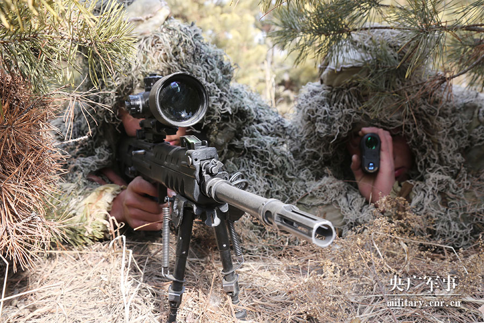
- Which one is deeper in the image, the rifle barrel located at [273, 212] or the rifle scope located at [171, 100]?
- It's the rifle scope.
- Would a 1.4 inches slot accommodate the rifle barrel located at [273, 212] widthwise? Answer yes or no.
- yes
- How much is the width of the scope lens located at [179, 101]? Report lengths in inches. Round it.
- Approximately 2 inches.
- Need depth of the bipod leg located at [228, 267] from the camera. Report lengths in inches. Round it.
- I'd say 22 inches.
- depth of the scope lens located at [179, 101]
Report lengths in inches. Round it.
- 23 inches from the camera.
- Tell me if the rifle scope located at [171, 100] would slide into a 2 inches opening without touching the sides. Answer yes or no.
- no
